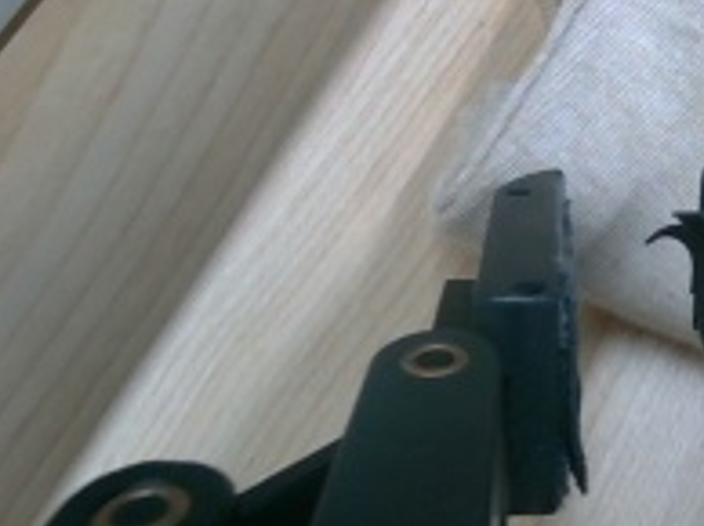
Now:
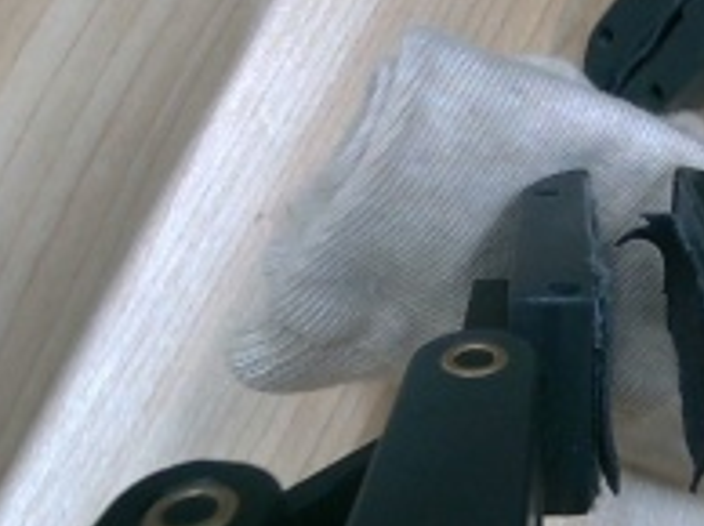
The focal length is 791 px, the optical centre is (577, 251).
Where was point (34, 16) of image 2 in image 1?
out of view
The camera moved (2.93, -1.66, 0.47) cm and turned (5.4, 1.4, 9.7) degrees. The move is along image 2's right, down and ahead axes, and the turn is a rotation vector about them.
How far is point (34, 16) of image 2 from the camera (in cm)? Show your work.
Same point in image 1: out of view, so can't triangulate
Depth: about 13.9 cm
